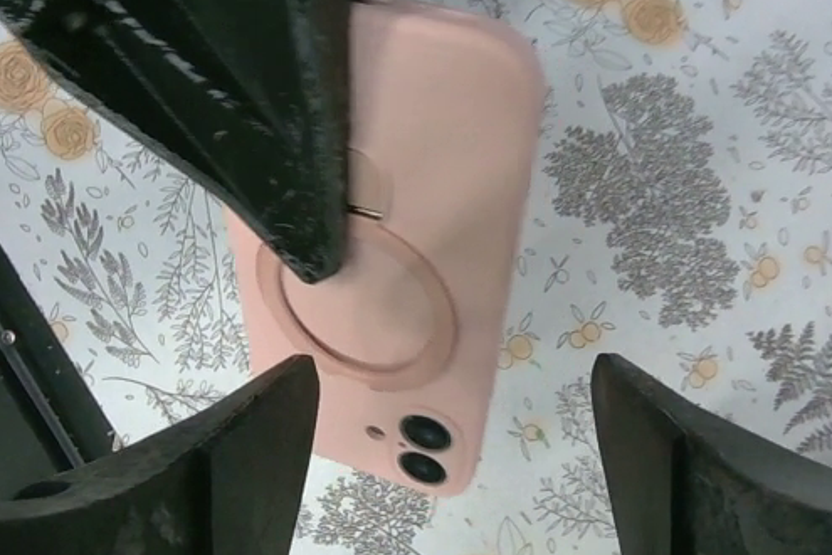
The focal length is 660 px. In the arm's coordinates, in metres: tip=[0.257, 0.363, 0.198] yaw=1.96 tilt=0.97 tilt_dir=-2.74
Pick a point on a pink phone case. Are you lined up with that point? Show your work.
Pink phone case: at (404, 330)
Going straight down, the gripper lands at: (452, 371)
Offset right in the picture ≈ -0.012 m
Offset up in the picture ≈ 0.010 m
Picture right, in the arm's axes = (cos(yaw), sin(yaw)) = (cos(1.96), sin(1.96)) = (-0.379, 0.925)
Picture up, in the arm's axes = (-sin(yaw), cos(yaw)) = (-0.925, -0.379)
Move = offset right × picture right + offset up × picture up = -0.012 × (-0.379, 0.925) + 0.010 × (-0.925, -0.379) = (-0.005, -0.015) m
New position = tip + move = (0.257, 0.363) + (-0.005, -0.015) = (0.252, 0.348) m
Length of the move = √((-0.005)² + (-0.015)²) = 0.016 m
Lined up (within 0.02 m)? 0.016 < 0.02, so yes
